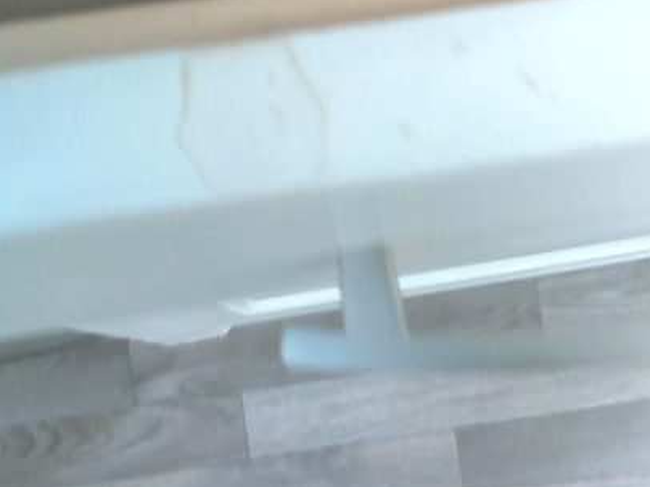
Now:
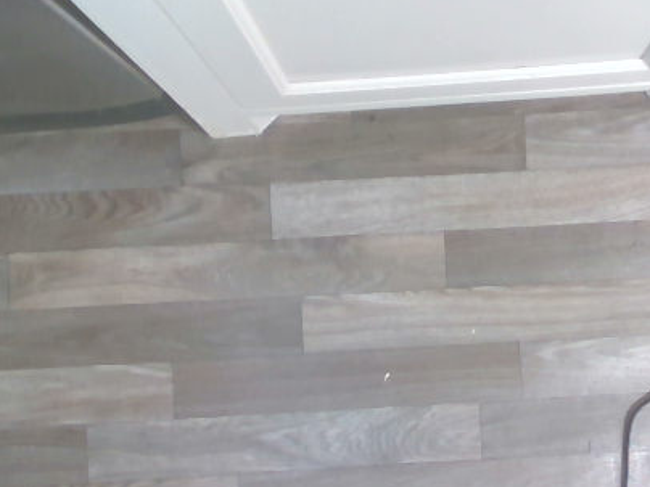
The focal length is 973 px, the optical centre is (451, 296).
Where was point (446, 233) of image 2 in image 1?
[457, 430]
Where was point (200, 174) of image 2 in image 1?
[157, 389]
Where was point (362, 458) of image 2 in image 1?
out of view
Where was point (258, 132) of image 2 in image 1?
[222, 333]
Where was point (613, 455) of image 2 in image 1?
out of view
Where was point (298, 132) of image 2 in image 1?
[270, 326]
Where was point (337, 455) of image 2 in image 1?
out of view
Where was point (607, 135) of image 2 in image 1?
[636, 295]
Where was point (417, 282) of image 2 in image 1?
out of view
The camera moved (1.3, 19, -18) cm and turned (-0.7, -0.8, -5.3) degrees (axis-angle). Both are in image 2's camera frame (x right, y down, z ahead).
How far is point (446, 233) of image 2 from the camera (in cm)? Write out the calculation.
Match in image 1: (457, 430)
Lens distortion: small
Without the rotation = (457, 430) rotated by (0.7, 0.8, 5.3) degrees = (459, 419)
Disparity in y = 419 - 233 = 186 px
Pixels from centre = 419 - 296 = 123 px
Depth = (focal length * move down - pixels from centre * move ahead) / disparity = (973 * 19 - 123 * (-18)) / 186 = (18487 - (-2214)) / 186 = 20701 / 186 = 111.3 cm
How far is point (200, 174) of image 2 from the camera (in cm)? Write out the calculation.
Match in image 1: (157, 389)
Lens distortion: small
Without the rotation = (157, 389) rotated by (0.7, 0.8, 5.3) degrees = (165, 350)
Disparity in y = 350 - 174 = 176 px
Pixels from centre = 350 - 296 = 54 px
Depth = (focal length * move down - pixels from centre * move ahead) / disparity = (973 * 19 - 54 * (-18)) / 176 = (18487 - (-972)) / 176 = 19459 / 176 = 110.6 cm
